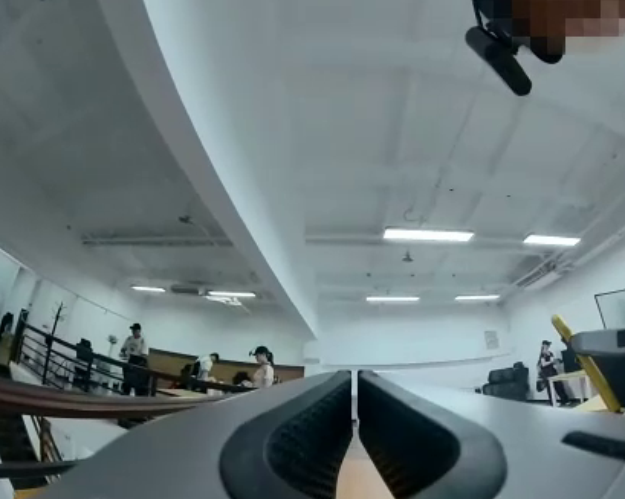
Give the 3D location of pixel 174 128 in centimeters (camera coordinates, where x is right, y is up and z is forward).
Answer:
(-65.1, 55.8, 97.4)

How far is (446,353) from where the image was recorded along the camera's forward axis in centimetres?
418.3

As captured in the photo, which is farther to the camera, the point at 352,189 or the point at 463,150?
the point at 352,189

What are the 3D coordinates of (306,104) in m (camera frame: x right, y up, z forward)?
(-0.104, 1.486, 2.197)

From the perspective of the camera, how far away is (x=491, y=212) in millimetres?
3015

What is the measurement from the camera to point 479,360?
12.891 feet

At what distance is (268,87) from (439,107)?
5.565 feet

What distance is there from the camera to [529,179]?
2379 millimetres

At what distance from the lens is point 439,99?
6.317ft

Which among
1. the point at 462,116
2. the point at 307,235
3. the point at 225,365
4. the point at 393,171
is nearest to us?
the point at 462,116

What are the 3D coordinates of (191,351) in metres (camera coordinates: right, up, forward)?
(-2.819, -2.261, 4.833)

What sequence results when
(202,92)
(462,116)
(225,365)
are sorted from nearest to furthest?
(202,92) → (462,116) → (225,365)

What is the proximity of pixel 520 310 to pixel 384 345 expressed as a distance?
3.529 m

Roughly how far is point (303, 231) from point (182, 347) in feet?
13.292

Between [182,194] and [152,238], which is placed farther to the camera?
[152,238]

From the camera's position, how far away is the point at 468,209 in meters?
3.049

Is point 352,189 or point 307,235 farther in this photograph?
point 307,235

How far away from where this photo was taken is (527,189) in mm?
2515

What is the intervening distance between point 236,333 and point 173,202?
322.4cm

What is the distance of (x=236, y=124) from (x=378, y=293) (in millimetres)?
4333

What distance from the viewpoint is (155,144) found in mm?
2397

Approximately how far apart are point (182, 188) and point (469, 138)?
364.7 cm

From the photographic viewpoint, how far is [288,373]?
4.811m
